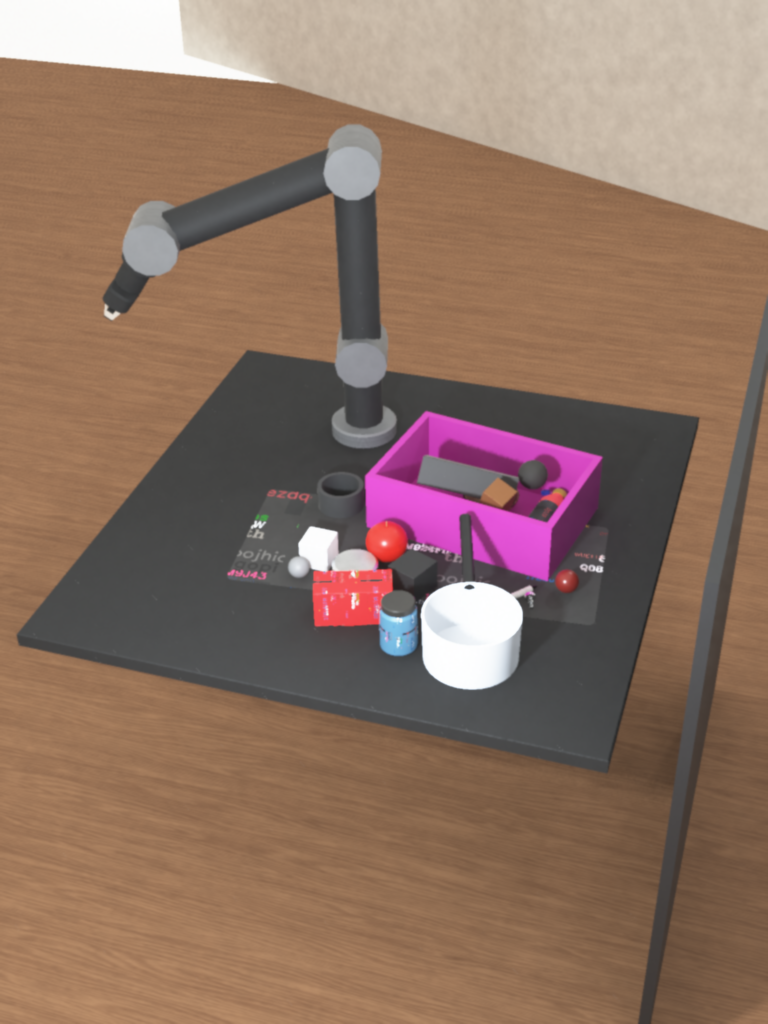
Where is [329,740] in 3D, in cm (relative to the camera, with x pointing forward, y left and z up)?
(332.4, 13.0, -54.4)

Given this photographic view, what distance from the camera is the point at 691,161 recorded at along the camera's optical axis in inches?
223.65

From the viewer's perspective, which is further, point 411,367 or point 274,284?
point 274,284

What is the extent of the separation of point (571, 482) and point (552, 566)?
236 mm

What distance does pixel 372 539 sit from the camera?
2598 mm

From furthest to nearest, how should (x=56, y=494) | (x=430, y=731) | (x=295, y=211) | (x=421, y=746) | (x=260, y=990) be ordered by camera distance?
(x=295, y=211) → (x=56, y=494) → (x=421, y=746) → (x=260, y=990) → (x=430, y=731)

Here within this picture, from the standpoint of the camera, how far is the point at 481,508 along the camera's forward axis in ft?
8.412

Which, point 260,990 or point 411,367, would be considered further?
point 411,367

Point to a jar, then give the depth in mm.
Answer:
(398, 623), 2369 mm

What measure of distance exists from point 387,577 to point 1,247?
11.979 ft

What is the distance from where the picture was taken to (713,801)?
3149mm

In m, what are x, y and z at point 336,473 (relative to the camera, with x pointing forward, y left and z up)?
(2.792, 0.095, 0.077)

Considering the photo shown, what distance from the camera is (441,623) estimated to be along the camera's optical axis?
2.455m

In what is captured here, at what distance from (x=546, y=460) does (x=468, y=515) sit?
0.931ft

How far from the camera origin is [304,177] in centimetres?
262.0

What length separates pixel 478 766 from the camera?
3.248 metres

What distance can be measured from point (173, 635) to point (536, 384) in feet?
7.971

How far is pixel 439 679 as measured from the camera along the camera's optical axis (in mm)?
2367

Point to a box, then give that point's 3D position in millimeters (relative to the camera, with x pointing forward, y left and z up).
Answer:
[349, 596], at (2448, 60, -148)
